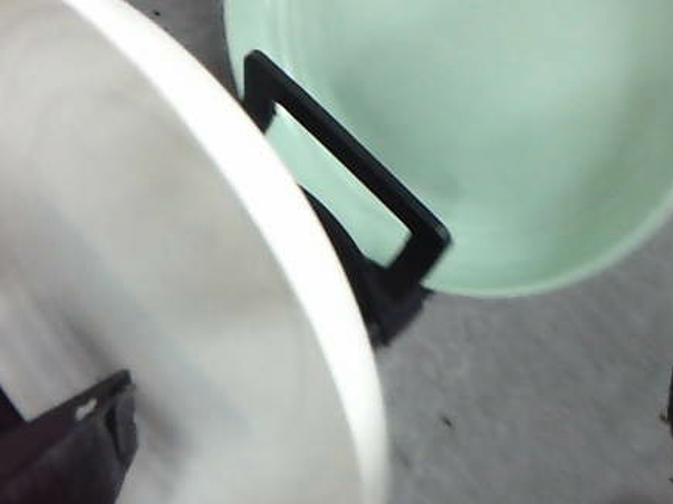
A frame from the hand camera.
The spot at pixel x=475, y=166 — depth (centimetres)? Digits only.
28.5
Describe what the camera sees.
A large, blurry white round dish fills the left side, with a pale green round dish at the upper right. Black gripper parts appear at the lower left and near the centre, where a black rectangular frame overlaps the green dish. The surface underneath is grey with a few dark specks.
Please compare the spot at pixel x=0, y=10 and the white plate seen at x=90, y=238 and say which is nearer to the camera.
spot at pixel x=0, y=10
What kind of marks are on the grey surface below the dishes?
Small dark specks
